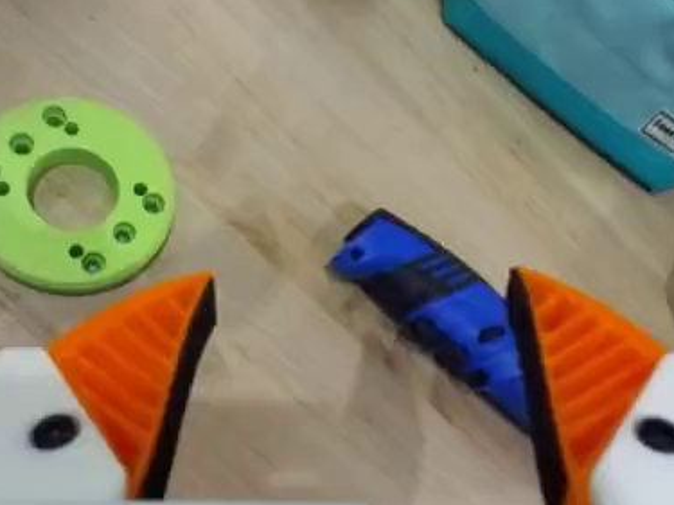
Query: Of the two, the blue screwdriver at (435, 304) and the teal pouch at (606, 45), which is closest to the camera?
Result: The blue screwdriver
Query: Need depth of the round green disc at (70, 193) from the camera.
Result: Approx. 0.306m
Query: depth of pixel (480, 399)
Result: Approx. 0.375m
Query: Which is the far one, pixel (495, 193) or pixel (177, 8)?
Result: Pixel (495, 193)
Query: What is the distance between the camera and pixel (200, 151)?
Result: Approx. 0.339m
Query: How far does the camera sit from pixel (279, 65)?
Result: Approx. 0.367m
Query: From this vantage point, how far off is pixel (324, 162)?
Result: Approx. 0.366m
